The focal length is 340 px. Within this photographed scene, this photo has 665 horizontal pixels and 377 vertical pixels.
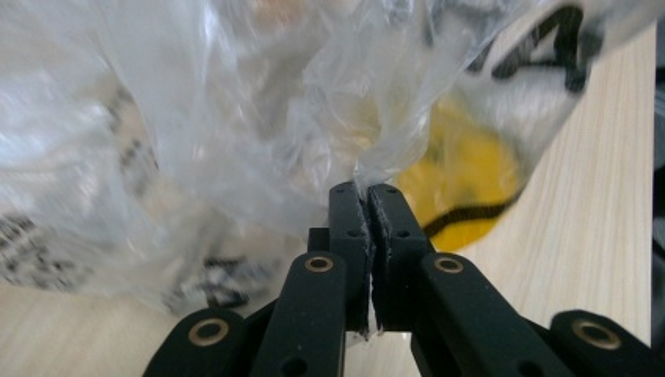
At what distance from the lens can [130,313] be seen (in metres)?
0.105

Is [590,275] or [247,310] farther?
[590,275]

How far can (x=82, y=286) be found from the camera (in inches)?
4.09

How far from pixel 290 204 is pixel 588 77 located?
0.568 ft

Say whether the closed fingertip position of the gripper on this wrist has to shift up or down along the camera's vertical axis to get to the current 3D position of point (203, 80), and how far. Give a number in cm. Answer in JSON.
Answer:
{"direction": "up", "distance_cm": 4.9}

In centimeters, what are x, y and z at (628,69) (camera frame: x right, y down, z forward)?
(16.2, -6.5, 18.5)

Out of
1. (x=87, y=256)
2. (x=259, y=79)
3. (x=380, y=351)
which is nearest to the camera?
(x=87, y=256)

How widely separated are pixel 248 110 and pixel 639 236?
177 mm

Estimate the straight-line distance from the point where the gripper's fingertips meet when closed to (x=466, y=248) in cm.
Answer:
4.3

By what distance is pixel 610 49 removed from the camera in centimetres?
18.7

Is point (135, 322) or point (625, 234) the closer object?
point (135, 322)

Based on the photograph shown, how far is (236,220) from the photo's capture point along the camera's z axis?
4.07 inches

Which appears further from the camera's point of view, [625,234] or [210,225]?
[625,234]

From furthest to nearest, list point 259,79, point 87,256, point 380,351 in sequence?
point 259,79 → point 380,351 → point 87,256

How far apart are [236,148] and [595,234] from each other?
15.5cm

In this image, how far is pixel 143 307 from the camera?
9.5 cm

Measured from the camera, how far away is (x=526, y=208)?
0.145 m

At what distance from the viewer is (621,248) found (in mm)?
147

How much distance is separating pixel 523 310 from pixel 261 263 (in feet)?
0.336

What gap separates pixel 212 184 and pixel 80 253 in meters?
0.042

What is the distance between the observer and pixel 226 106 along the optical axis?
0.128 metres

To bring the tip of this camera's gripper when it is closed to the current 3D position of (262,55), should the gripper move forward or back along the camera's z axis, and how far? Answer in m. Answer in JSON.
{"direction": "forward", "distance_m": 0.029}

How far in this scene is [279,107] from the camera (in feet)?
0.438

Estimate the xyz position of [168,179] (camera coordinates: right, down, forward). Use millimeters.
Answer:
(-51, -3, 106)

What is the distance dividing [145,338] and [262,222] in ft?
0.174

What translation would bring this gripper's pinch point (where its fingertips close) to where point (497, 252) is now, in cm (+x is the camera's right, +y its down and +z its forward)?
(5.7, 1.8, 2.3)

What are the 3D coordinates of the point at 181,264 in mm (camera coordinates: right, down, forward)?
(-42, 21, 95)
